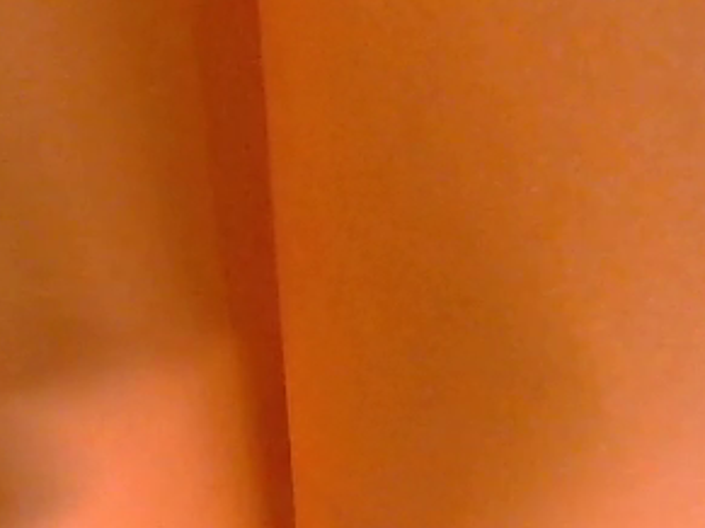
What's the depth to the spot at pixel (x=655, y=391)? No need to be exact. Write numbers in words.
Eleven centimetres

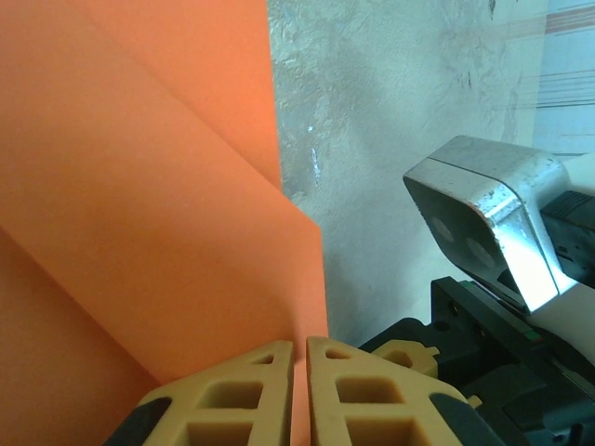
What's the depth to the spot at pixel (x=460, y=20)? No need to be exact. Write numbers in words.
Twenty-one centimetres

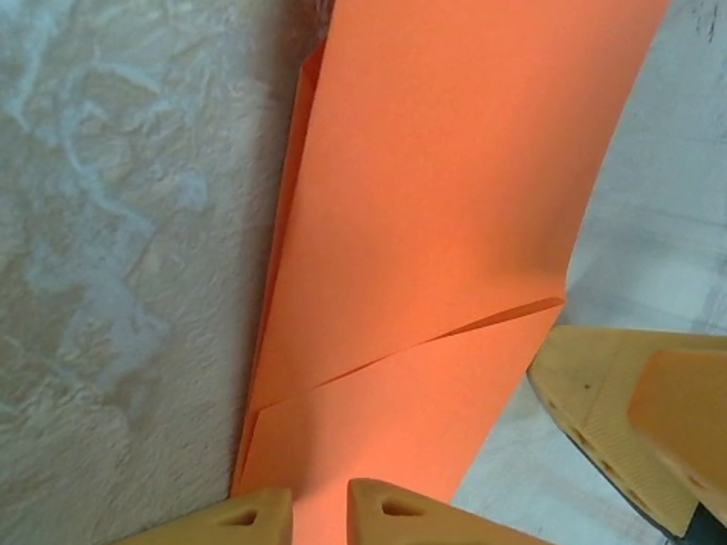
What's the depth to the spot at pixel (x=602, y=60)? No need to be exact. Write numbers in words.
Thirteen centimetres

